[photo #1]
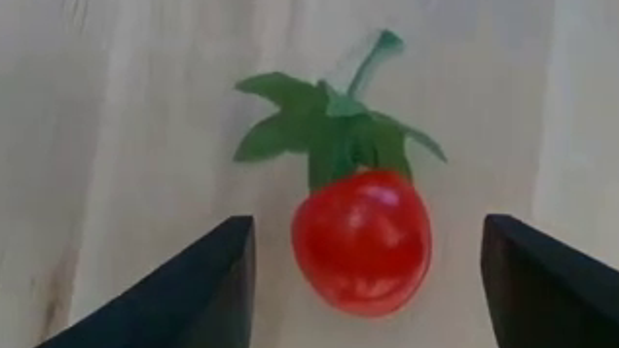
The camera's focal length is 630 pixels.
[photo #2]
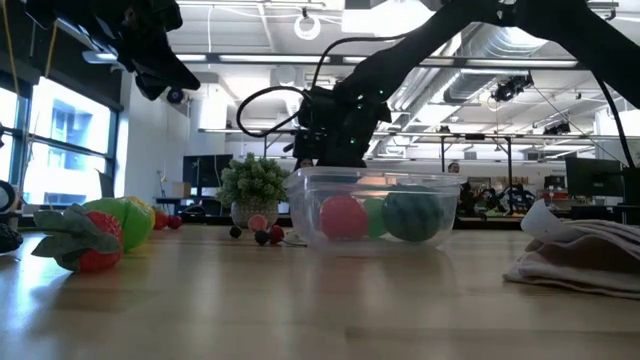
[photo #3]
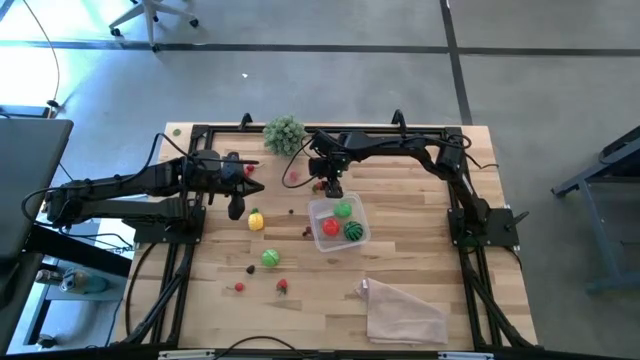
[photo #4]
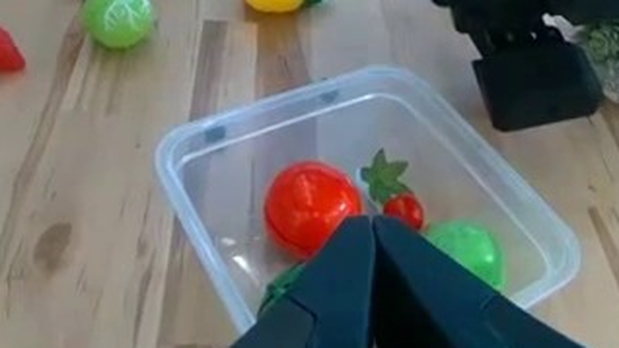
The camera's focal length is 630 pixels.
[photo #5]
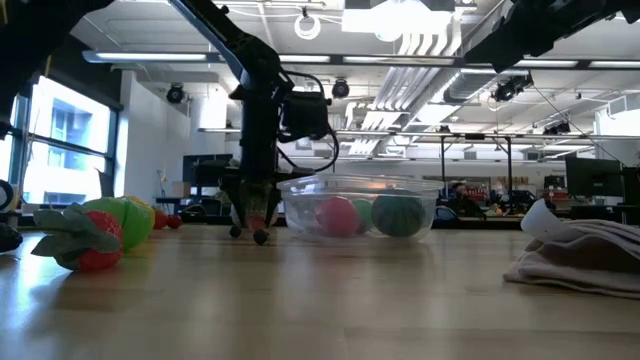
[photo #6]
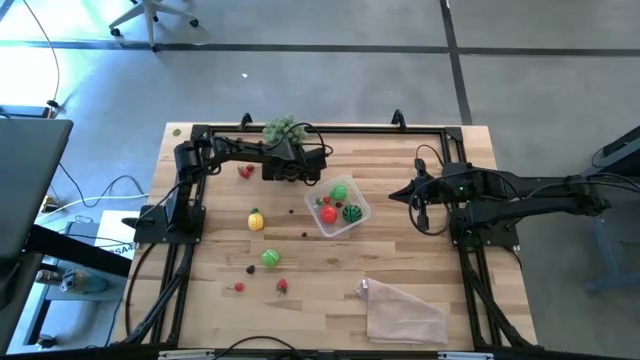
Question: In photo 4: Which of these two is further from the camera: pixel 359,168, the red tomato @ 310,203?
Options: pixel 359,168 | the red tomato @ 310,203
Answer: pixel 359,168

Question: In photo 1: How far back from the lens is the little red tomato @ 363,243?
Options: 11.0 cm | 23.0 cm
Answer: 11.0 cm

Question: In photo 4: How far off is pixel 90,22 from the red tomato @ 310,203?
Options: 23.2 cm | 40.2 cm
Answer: 23.2 cm

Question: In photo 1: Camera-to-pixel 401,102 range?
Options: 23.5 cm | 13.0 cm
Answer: 13.0 cm

